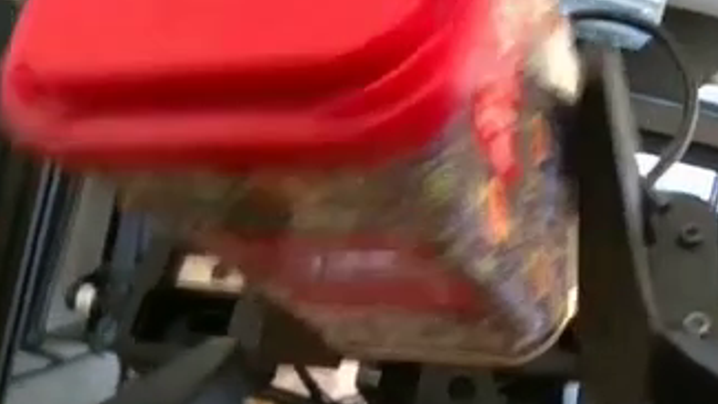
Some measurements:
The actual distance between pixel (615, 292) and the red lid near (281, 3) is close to 10cm.
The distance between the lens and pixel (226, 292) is 20cm.
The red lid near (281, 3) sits 6cm from the camera.
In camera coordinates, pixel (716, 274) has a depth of 15cm.
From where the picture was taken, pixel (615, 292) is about 13cm away.
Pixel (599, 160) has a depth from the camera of 12cm.
